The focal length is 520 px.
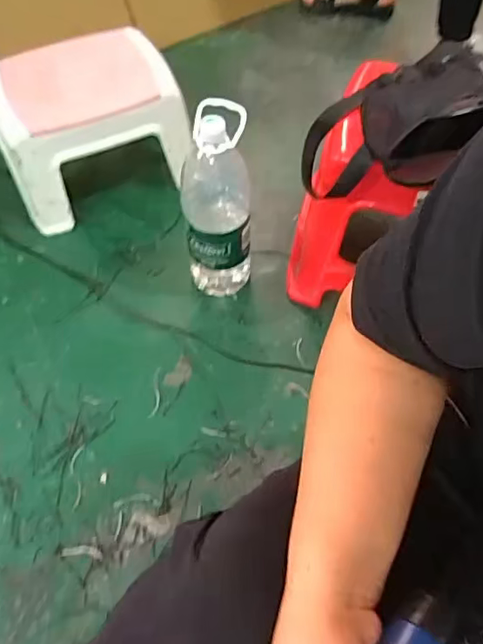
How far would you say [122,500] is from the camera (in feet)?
2.457

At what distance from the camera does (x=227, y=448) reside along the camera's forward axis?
2.556 feet

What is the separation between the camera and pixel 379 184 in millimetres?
652

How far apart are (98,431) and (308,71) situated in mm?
888

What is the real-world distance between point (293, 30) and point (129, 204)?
61.4 centimetres

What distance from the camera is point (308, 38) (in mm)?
1216

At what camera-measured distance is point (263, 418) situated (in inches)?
31.64

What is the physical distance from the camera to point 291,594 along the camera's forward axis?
272 millimetres

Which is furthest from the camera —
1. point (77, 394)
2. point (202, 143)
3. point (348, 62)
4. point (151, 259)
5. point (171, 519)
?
point (348, 62)

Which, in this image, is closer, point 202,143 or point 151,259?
point 202,143

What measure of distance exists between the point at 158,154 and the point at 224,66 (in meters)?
0.364

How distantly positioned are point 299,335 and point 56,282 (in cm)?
42.8

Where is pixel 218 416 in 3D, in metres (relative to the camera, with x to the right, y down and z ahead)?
(-0.031, 0.141, 0.800)

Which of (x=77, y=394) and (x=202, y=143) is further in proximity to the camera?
(x=77, y=394)

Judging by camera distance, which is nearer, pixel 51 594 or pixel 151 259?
pixel 51 594

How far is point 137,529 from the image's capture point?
2.390 feet

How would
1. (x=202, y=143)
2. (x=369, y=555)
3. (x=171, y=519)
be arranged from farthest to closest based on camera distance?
(x=171, y=519) > (x=202, y=143) > (x=369, y=555)

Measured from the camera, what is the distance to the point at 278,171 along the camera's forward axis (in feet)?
3.308

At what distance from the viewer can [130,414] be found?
80.2cm

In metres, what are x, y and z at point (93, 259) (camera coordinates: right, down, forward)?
(-0.254, -0.111, 0.940)

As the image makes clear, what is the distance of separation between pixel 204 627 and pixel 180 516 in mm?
456

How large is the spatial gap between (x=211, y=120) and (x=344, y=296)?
386 millimetres

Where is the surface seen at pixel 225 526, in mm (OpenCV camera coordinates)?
(-9, 132, 346)
